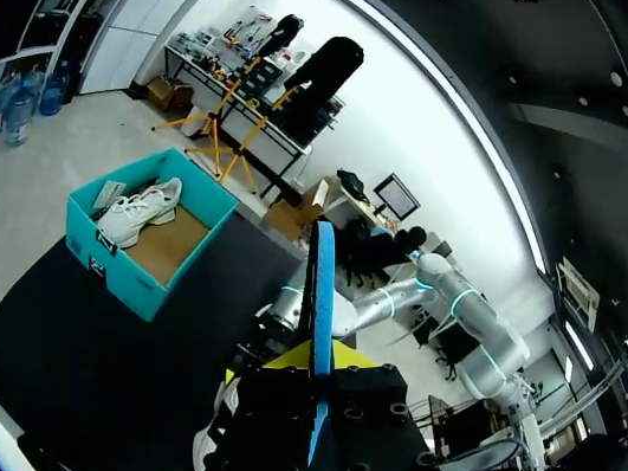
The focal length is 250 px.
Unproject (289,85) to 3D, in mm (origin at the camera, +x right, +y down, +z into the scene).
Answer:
(-205, -1186, 1722)

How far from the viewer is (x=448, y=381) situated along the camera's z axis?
3.111m

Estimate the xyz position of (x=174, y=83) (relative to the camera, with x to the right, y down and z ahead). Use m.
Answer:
(-1.799, -1.962, 2.402)

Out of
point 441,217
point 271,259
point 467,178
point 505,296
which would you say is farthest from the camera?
point 505,296

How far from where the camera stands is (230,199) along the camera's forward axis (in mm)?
718

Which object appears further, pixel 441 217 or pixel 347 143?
pixel 441 217

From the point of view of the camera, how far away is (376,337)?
2578 millimetres

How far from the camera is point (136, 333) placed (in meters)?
0.398

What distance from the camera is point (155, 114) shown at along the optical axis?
2.291 m

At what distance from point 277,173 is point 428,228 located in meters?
2.273

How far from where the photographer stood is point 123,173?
0.466 metres

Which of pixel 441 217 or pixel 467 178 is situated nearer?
pixel 467 178

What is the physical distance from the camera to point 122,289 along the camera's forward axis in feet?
1.279

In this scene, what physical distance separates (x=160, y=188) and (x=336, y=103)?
2369mm

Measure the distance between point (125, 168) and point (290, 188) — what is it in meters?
2.877

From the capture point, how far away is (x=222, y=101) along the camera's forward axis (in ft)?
7.286

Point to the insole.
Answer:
[322,289]

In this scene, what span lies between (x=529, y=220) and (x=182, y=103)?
16.493 feet
